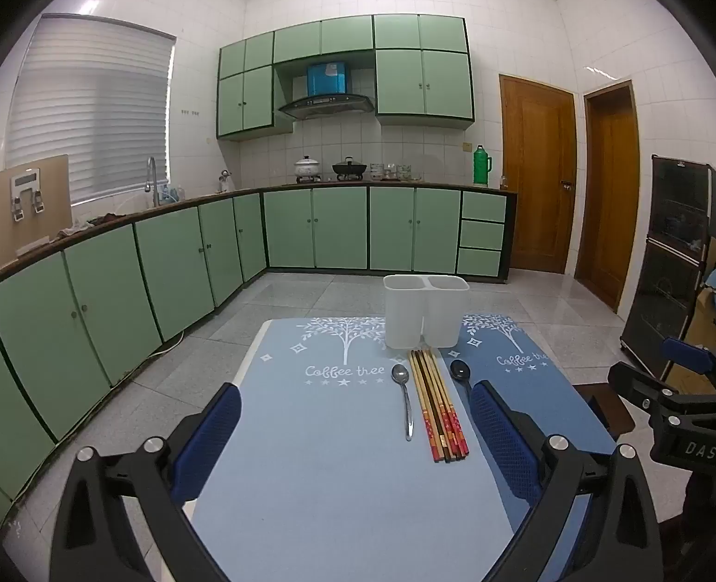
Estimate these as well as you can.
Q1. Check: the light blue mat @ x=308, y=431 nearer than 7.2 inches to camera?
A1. no

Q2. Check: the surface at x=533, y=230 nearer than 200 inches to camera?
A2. yes

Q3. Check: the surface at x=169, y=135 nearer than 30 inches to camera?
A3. no

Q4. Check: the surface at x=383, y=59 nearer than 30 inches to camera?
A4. no

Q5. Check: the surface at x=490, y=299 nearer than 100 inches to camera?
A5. yes

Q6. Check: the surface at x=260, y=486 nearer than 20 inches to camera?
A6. yes

